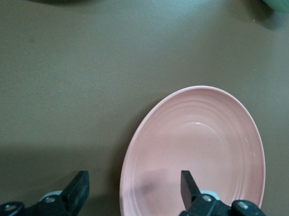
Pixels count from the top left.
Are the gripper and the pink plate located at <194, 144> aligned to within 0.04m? No
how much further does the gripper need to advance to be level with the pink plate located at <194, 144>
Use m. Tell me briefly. To be level with the pink plate located at <194, 144>, the gripper must still advance 0.046m.
